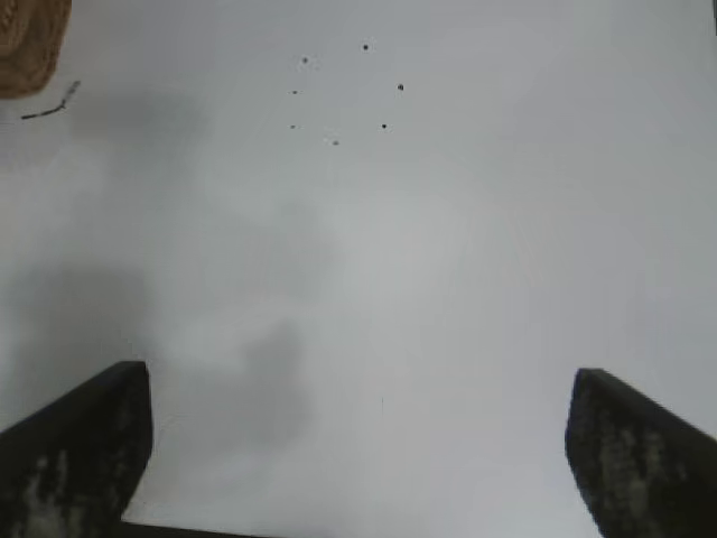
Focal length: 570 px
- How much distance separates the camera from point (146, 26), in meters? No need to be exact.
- 0.43 meters
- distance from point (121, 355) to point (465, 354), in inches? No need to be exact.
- 8 inches
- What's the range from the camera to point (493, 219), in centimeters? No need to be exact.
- 38 centimeters
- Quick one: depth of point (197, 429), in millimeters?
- 327 millimeters
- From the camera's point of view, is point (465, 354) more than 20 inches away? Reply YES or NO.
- NO
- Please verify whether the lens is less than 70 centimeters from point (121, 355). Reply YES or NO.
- YES
